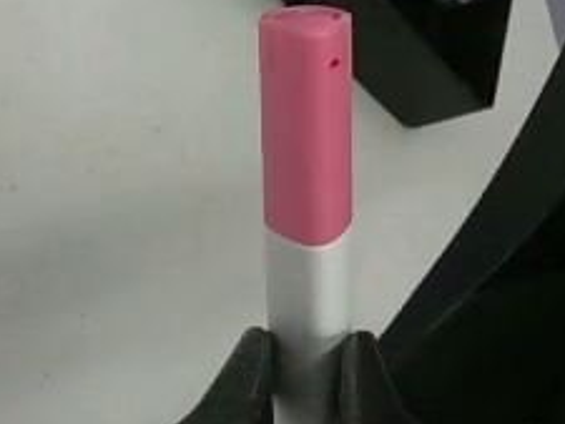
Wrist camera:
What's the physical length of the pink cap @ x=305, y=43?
Roughly 1.2 in.
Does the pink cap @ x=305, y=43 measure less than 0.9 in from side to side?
Yes.
